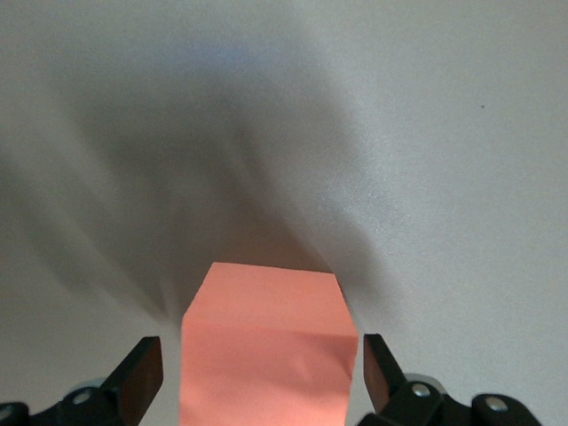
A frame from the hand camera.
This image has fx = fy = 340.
How much should the hand move in the plane perpendicular to the gripper's axis to point right at the orange block located at (264, 328) (centimetres)? Answer in JSON. Use signs: + is left and up.
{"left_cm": -0.3, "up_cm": 2.7}
please estimate depth for the orange block located at (264, 328)
(Unit: centimetres) Answer in JSON.
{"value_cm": 11.5}
